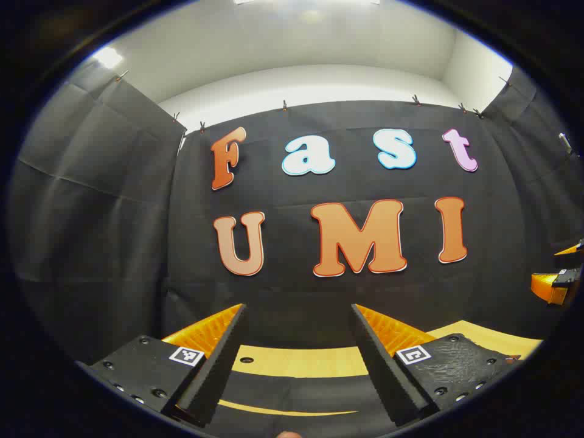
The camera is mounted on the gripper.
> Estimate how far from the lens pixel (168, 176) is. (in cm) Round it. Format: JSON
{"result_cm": 114}
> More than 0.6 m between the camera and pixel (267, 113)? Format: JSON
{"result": true}
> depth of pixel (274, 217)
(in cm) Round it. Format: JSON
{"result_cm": 87}
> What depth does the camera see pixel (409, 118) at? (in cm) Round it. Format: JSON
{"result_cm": 84}
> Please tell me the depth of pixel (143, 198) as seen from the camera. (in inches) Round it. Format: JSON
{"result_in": 36}
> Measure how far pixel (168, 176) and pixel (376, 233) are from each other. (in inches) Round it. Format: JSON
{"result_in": 53}
